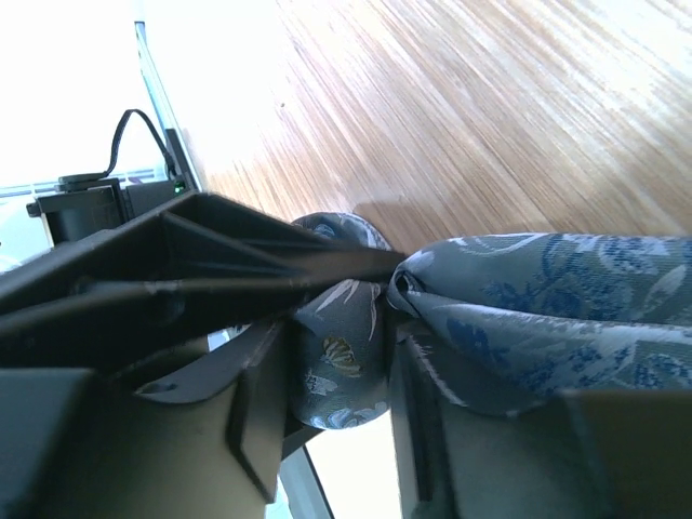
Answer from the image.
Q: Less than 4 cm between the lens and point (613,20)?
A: No
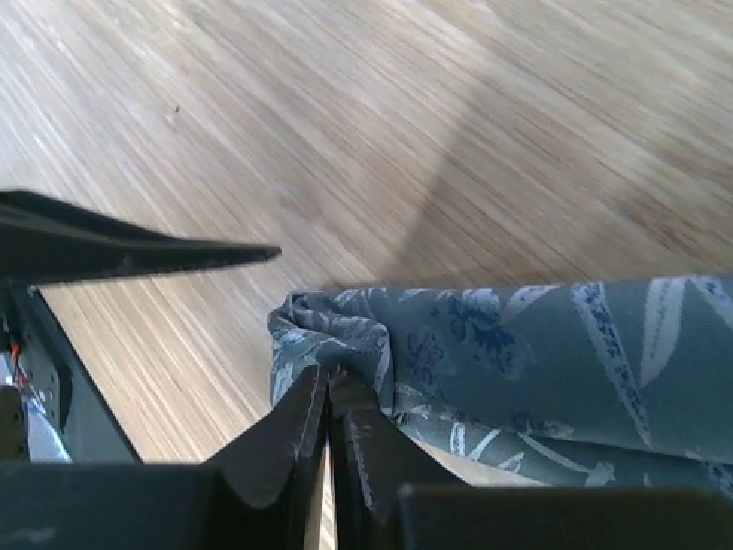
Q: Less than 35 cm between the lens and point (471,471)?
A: Yes
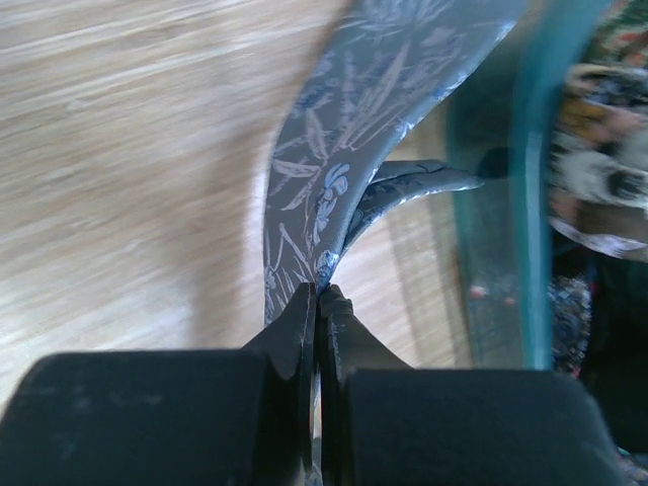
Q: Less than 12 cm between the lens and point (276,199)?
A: No
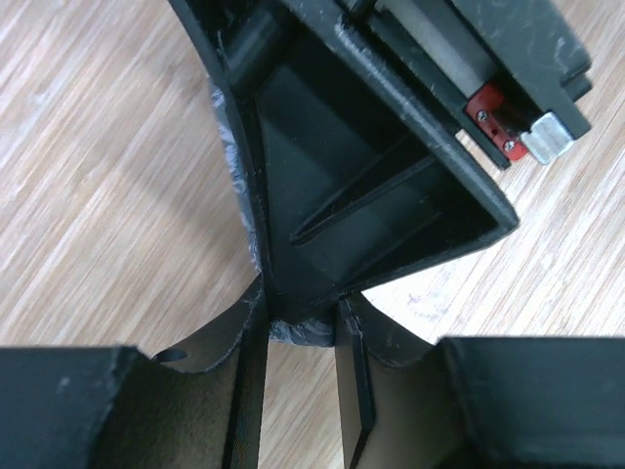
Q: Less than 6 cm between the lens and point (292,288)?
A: No
